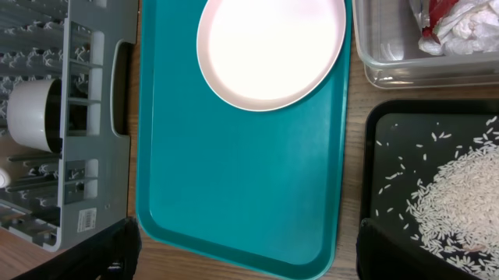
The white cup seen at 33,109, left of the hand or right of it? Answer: I'd say left.
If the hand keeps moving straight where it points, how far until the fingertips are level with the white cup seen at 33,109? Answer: 26.2 cm ahead.
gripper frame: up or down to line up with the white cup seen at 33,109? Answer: Move the gripper down.
